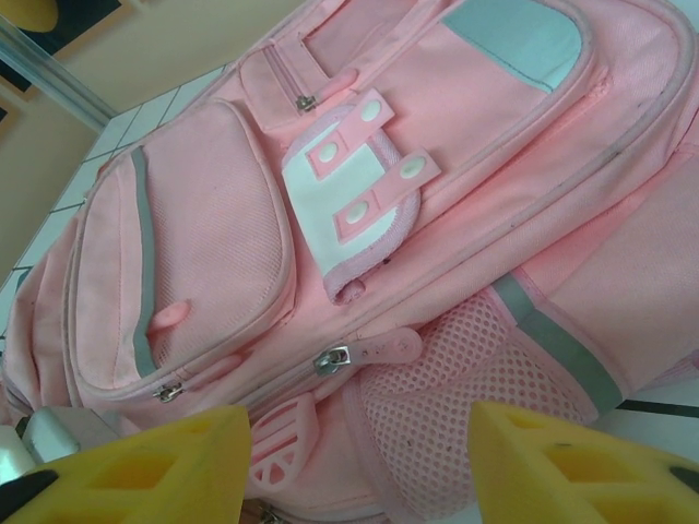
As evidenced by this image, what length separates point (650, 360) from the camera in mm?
139

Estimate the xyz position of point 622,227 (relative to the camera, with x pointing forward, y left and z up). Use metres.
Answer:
(0.155, -0.099, 0.014)

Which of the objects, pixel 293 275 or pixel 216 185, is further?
pixel 216 185

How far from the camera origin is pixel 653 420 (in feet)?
0.523

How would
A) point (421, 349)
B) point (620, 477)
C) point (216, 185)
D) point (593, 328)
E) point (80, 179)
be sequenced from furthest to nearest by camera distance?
point (80, 179), point (216, 185), point (421, 349), point (593, 328), point (620, 477)

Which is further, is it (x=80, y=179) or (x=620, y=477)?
(x=80, y=179)

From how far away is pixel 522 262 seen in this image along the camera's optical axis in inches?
6.70

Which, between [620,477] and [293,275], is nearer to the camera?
[620,477]

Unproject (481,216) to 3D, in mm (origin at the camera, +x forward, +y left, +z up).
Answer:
(178, -54, 21)

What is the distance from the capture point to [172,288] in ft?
0.827

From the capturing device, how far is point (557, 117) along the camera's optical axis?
0.176 meters

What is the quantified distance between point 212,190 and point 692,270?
0.248m

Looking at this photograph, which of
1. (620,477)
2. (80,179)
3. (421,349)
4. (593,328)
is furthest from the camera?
(80,179)

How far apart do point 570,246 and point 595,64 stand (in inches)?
3.02

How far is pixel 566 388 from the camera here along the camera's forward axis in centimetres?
14.0

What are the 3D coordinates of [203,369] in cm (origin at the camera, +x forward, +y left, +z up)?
(21.1, 7.1, -5.0)

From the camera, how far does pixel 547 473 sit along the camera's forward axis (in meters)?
0.064

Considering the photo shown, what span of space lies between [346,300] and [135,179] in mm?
220

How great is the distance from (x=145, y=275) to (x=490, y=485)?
9.46 inches

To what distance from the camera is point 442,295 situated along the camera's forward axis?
6.84 inches

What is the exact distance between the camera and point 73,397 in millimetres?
245

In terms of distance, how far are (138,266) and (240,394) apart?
0.125m

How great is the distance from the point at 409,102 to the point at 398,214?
0.074 metres
